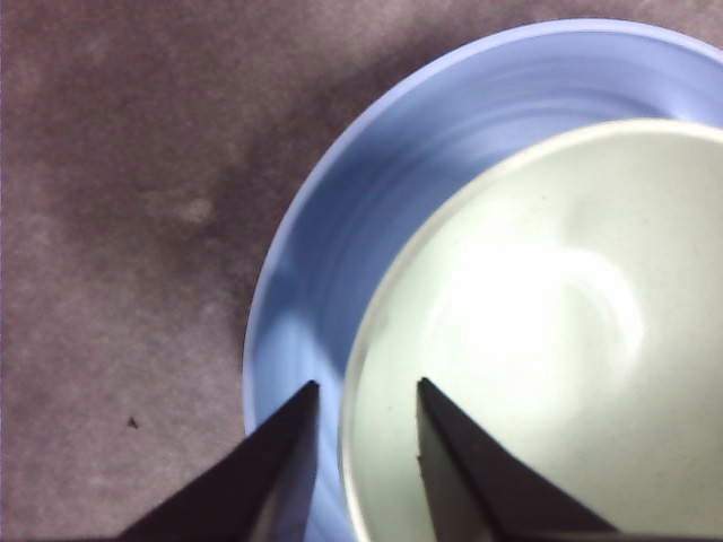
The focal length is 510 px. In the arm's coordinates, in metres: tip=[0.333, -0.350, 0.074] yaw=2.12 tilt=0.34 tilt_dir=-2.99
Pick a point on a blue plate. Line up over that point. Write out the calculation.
Blue plate: at (521, 85)
Going straight down, the gripper lands at: (370, 386)
Gap right in the picture ≈ 0.048 m
Gap up in the picture ≈ 0.083 m
Picture right, in the arm's axes = (cos(yaw), sin(yaw)) = (cos(2.12), sin(2.12)) = (-0.522, 0.853)
Picture up, in the arm's axes = (-sin(yaw), cos(yaw)) = (-0.853, -0.522)
Move = gap right × picture right + gap up × picture up = 0.048 × (-0.522, 0.853) + 0.083 × (-0.853, -0.522) = (-0.096, -0.002) m
New position = tip + move = (0.333, -0.350) + (-0.096, -0.002) = (0.237, -0.352) m
Distance to move = √((-0.096)² + (-0.002)²) = 0.096 m
Already lined up (within 0.02 m)? 0.096 ≥ 0.02, so no
